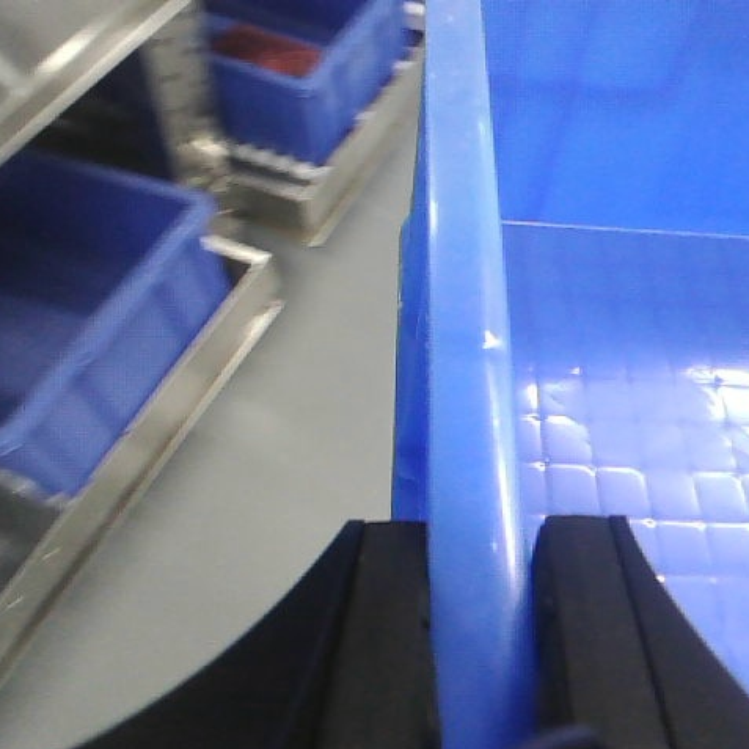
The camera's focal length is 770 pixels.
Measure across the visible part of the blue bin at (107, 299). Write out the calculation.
Actual size ≈ 35.3 cm
Edges: (107, 170), (107, 451)
Size in the image = 451 - 170 = 281 px
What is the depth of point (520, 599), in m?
0.100
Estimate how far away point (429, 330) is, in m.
0.143
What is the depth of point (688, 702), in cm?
7.4
